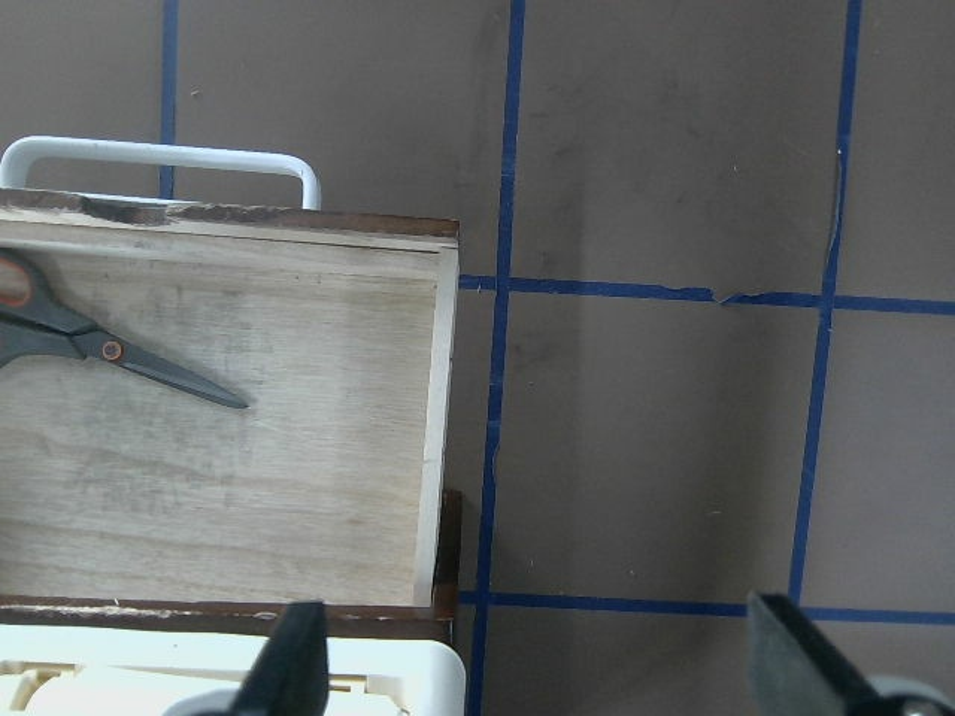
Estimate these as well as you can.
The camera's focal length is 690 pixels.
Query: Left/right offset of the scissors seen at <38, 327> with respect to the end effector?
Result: 26.1 cm left, roughly.
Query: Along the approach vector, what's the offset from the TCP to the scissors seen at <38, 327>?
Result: About 22.9 cm, forward only.
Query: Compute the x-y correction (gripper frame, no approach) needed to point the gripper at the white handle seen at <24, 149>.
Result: Move the gripper 24.9 cm left and 14.6 cm up.
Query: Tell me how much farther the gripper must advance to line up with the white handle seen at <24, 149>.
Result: That'd be 20.9 cm.
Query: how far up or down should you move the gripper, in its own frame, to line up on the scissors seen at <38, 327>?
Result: The up/down offset of the scissors seen at <38, 327> from the tool axis, in the gripper's frame, is 5.3 cm up.
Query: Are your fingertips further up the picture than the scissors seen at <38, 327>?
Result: No.
